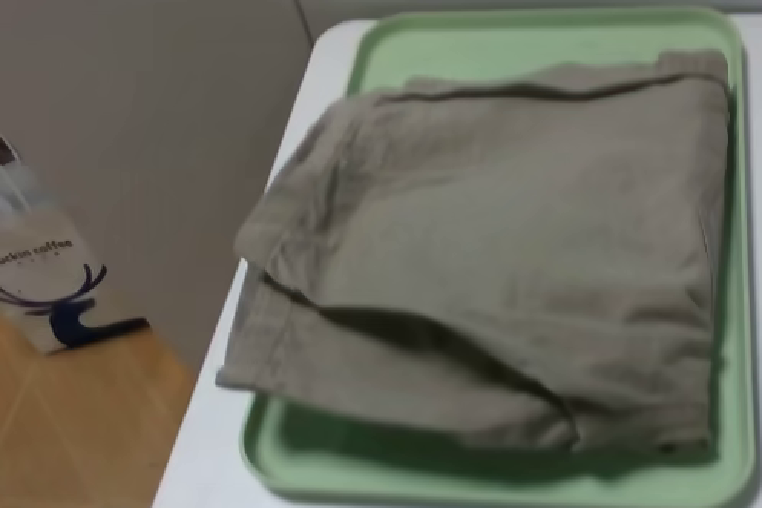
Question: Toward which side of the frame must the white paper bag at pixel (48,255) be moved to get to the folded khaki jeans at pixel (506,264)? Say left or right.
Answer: right

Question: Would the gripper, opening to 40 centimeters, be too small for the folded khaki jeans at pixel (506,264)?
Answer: no

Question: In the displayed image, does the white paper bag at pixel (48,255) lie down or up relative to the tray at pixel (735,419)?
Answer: up

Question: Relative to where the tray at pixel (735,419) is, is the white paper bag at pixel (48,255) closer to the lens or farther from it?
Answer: farther

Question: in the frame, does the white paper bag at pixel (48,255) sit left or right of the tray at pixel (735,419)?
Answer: left

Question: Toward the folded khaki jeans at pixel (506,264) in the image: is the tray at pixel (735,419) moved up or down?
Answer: up

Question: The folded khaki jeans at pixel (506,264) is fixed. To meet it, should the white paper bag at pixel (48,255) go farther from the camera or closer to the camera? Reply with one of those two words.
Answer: closer

